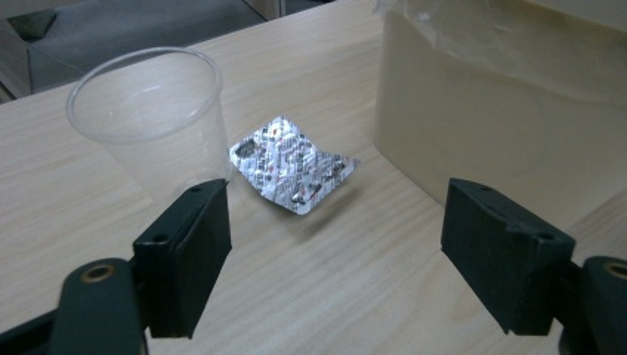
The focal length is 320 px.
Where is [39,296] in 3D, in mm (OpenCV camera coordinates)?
(-158, 68, 184)

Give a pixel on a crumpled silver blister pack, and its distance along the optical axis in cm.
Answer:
[292,161], 23.2 cm

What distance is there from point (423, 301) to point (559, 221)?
8.2 cm

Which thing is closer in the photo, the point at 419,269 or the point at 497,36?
the point at 497,36

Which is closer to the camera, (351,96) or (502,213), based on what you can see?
(502,213)

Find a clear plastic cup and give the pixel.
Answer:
(153, 111)

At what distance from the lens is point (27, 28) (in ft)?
5.312

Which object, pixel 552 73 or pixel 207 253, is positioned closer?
pixel 207 253

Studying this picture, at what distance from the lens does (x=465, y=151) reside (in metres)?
0.175

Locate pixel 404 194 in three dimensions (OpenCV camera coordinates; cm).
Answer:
(6.4, 1.2, 22.4)

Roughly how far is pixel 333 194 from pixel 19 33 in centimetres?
215.4

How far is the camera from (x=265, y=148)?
0.231 metres

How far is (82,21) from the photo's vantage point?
5.700ft

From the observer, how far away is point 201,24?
5.561 ft

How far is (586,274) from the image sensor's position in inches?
2.41

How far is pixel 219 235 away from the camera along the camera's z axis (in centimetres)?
9.1

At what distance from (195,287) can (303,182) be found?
14.0 cm

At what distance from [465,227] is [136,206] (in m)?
0.211

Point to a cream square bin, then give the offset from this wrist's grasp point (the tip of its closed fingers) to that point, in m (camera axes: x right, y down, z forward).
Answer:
(503,111), offset (0.076, -0.037, 0.029)

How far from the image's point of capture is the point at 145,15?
5.791 feet
